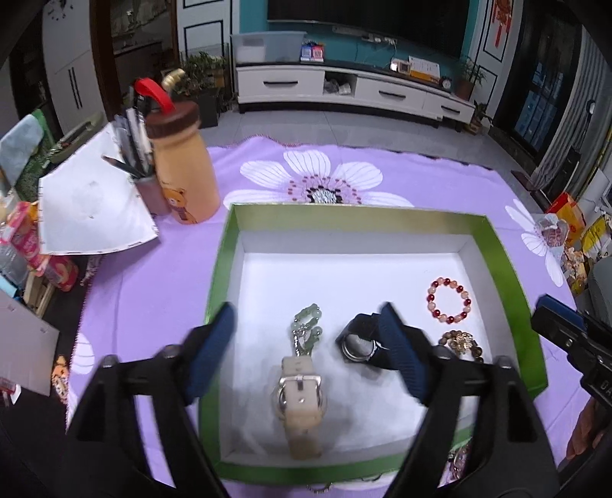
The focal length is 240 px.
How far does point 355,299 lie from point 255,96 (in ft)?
5.45

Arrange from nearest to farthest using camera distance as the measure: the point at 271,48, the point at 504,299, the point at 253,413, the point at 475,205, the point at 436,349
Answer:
the point at 436,349 → the point at 253,413 → the point at 504,299 → the point at 475,205 → the point at 271,48

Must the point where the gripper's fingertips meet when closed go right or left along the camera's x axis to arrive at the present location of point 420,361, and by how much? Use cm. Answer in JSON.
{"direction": "right", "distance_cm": 4.1}

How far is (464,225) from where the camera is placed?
224 mm

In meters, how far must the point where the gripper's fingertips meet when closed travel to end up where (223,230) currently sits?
0.09

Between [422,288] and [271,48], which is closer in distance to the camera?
[422,288]

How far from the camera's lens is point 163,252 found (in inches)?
9.53

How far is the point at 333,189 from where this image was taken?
0.33 meters

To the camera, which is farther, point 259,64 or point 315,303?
point 259,64

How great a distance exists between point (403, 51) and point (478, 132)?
1.32m

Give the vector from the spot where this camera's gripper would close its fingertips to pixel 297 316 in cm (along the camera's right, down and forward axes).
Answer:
(-0.8, 2.9, 6.8)

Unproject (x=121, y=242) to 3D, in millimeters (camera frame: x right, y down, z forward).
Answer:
(-204, -1, 202)

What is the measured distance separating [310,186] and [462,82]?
232.2cm

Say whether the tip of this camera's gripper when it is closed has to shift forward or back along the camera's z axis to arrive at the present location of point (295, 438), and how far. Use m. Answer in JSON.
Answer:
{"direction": "back", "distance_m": 0.028}

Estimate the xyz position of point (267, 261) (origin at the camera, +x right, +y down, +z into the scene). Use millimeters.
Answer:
(-40, 19, 244)

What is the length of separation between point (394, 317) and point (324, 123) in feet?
5.28

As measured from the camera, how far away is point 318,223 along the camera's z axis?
0.21m

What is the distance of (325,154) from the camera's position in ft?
1.28

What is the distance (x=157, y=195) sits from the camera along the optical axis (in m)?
0.25

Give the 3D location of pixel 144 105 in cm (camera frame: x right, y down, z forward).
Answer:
(-24.4, -20.7, 24.7)

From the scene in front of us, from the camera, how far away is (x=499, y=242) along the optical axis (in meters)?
0.19

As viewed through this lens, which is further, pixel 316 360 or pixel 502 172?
pixel 502 172

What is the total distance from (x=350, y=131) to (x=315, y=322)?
58.41 inches

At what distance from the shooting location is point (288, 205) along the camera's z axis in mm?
197

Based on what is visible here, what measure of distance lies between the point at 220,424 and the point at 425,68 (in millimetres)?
2410

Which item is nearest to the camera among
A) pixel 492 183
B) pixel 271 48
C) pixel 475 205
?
pixel 475 205

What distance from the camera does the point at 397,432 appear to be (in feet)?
0.47
